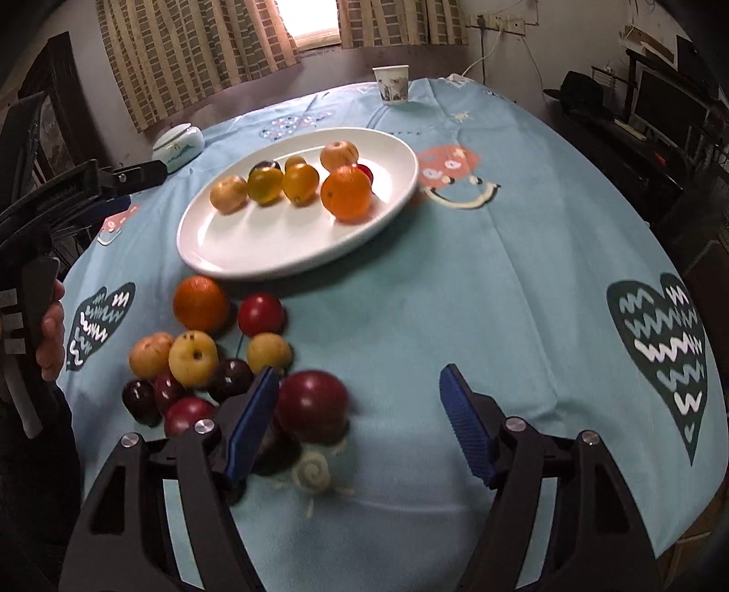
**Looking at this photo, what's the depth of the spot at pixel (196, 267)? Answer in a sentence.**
Seen from the camera, the spot at pixel (196, 267) lies at a depth of 196 millimeters.

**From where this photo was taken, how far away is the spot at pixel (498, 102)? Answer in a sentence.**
The spot at pixel (498, 102) lies at roughly 373 millimeters from the camera.

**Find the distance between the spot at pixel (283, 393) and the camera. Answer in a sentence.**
The spot at pixel (283, 393) sits 130 millimeters from the camera.

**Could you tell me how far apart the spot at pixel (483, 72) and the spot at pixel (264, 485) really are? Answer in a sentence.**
The direct distance between the spot at pixel (483, 72) and the spot at pixel (264, 485) works out to 1357 millimeters.

